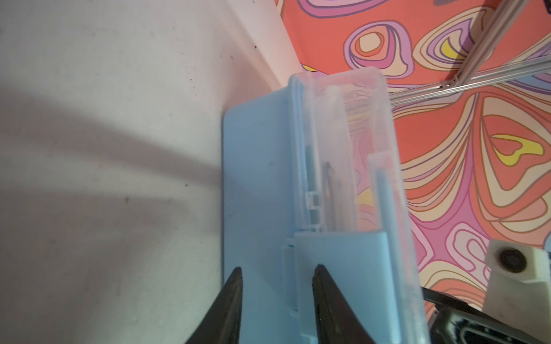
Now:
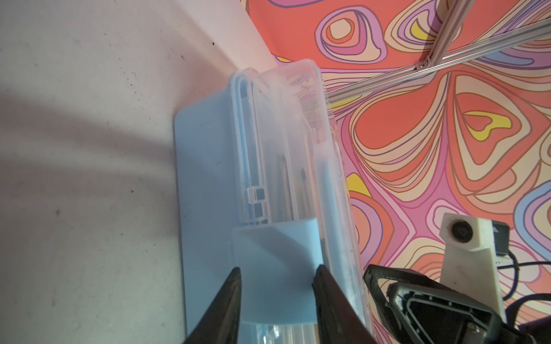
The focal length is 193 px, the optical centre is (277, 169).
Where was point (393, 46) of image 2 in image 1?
[421, 63]
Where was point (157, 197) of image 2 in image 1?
[205, 194]
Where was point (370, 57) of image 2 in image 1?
[396, 72]
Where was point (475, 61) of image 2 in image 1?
[505, 84]
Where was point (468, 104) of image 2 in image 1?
[497, 126]
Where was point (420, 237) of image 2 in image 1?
[439, 260]
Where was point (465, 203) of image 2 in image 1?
[489, 229]
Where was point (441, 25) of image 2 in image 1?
[473, 45]
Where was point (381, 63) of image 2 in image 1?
[406, 79]
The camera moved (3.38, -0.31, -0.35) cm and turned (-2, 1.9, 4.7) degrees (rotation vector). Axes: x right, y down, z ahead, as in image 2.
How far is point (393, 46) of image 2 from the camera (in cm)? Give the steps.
Same point in image 1: (421, 63)
Lens distortion: small, but non-square pixels can throw off triangulation
Depth ≈ 58.8 cm
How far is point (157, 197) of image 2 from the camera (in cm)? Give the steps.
Same point in image 1: (205, 194)
Lens distortion: small
With the camera's turn undone = (205, 194) rotated by (2, -1.9, -4.7) degrees = (200, 194)
Parallax in x = 200 - 157 = 43 px
Pixels from centre = 200 - 277 = -77 px
Depth = (focal length * move right - pixels from centre * move ahead) / parallax = (193 * 3.38 - (-77) * (-0.35)) / 43 = (652.34 - 26.95) / 43 = 625.39 / 43 = 14.5 cm
